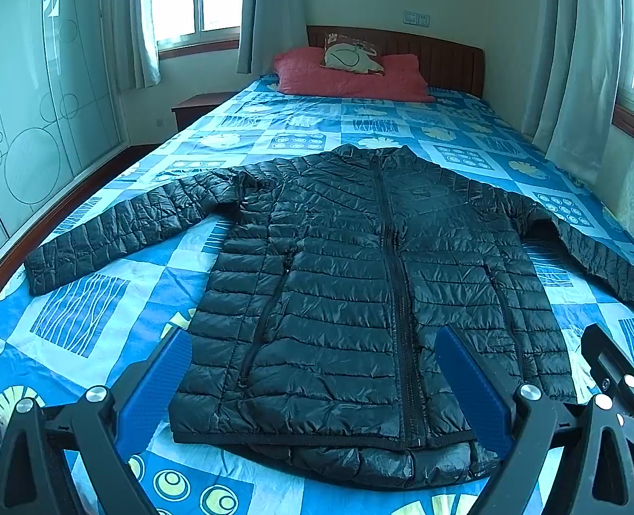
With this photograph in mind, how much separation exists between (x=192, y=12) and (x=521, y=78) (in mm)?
2164

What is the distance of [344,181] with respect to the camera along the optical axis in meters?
0.573

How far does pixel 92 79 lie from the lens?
4.935 ft

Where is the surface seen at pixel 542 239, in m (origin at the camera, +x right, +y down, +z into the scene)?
(0.445, -0.030, 0.474)

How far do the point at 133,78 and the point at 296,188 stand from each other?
2156 millimetres

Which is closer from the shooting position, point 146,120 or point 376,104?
point 376,104

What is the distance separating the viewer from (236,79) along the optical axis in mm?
1731

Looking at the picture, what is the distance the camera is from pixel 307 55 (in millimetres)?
1379

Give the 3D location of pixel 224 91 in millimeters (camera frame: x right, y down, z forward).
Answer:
(-643, -1149, 1794)

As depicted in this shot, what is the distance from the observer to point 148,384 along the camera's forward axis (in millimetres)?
75

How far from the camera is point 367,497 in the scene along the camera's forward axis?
0.201 m

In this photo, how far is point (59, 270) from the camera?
0.378 meters

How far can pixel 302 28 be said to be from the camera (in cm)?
143.4

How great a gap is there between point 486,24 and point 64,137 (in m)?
2.920

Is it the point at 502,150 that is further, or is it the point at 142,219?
the point at 502,150

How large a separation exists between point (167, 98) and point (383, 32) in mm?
1601

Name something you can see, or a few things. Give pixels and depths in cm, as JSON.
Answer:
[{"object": "nightstand", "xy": [197, 107], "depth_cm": 156.6}, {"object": "blue patterned bed", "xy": [79, 309], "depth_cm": 33.8}, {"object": "wooden headboard", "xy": [449, 57], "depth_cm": 142.9}, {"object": "black quilted puffer jacket", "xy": [360, 289], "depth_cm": 36.7}]

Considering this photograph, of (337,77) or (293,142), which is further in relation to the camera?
(337,77)
